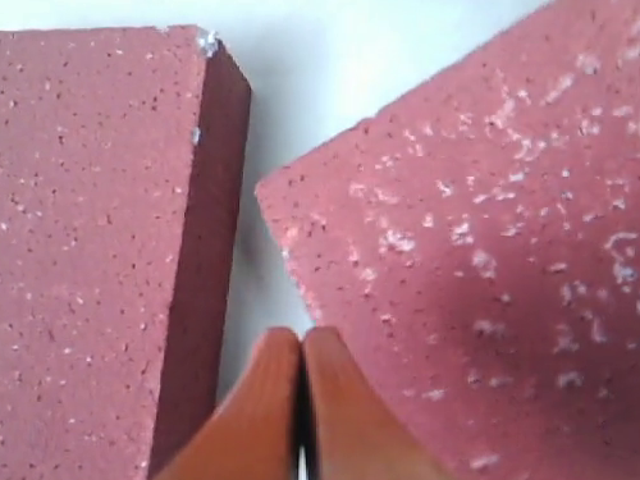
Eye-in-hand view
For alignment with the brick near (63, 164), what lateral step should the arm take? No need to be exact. Left 0.08 m
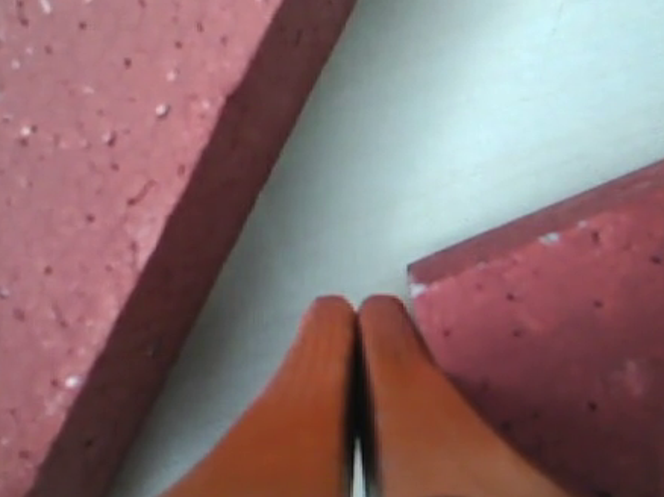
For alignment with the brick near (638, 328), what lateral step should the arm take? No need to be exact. Right 0.03 m
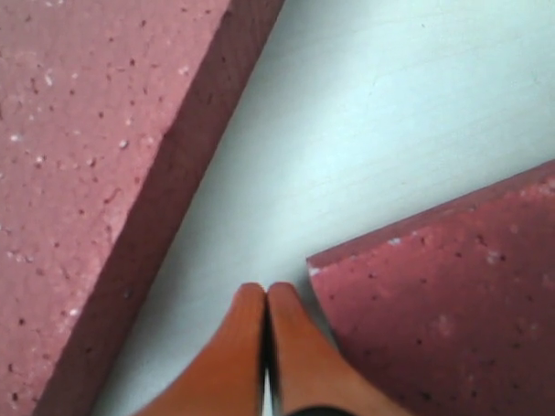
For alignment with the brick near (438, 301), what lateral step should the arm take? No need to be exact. Right 0.04 m
